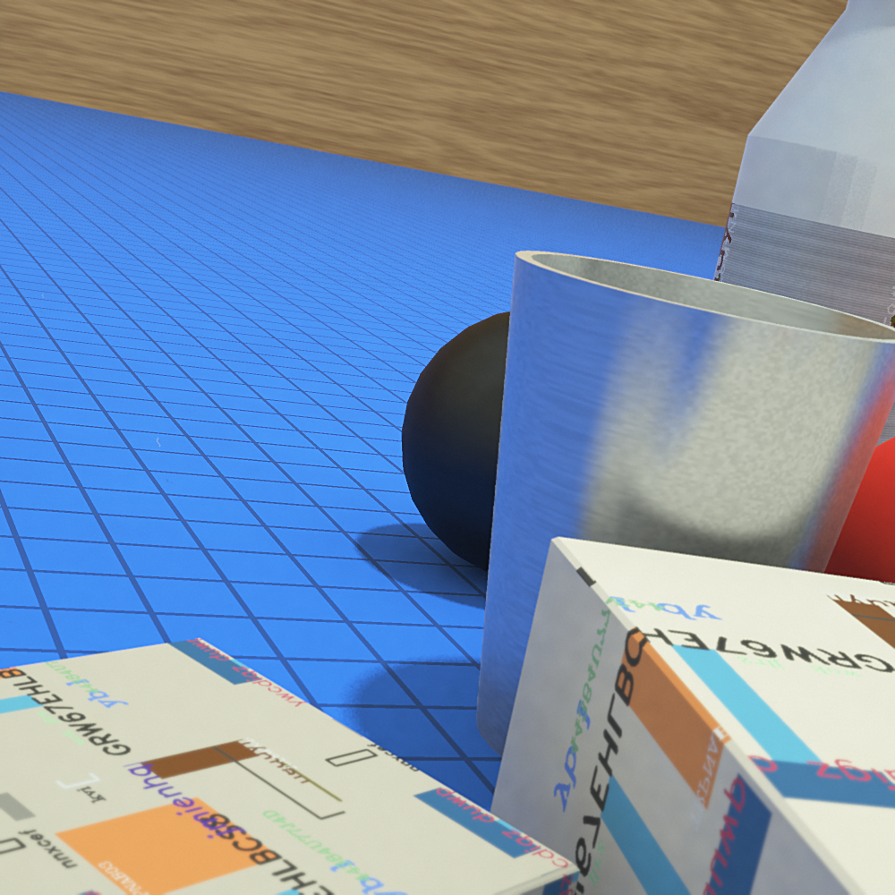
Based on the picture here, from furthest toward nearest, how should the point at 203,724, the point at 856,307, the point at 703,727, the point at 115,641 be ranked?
the point at 856,307, the point at 115,641, the point at 203,724, the point at 703,727

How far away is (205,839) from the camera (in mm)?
174

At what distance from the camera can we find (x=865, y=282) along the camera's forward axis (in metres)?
0.367

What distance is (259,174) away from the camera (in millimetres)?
1894

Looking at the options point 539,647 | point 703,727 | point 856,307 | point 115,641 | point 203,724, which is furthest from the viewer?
point 856,307

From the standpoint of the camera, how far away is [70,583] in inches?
12.85

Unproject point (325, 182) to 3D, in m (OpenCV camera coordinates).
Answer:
(-0.168, -0.364, 2.030)

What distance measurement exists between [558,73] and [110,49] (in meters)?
0.975

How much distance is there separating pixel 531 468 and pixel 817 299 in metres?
0.134

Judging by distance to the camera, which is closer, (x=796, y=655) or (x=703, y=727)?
(x=703, y=727)

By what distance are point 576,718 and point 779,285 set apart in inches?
7.35

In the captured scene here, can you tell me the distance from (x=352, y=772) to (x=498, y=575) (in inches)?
3.43

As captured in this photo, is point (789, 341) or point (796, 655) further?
point (789, 341)

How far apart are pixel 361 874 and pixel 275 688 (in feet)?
0.172

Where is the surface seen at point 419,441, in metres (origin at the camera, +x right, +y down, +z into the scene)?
(-0.007, -0.001, 0.376)

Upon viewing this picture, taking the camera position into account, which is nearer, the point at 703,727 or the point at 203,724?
the point at 703,727

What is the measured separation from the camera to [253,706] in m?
0.213

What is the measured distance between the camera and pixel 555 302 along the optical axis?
10.14 inches

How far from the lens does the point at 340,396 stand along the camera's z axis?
0.593 meters

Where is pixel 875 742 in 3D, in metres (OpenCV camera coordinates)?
(0.051, 0.035, 0.178)

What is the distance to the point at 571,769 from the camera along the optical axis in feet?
0.711

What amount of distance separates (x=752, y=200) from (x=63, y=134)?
5.409 feet

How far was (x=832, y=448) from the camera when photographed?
0.255 meters
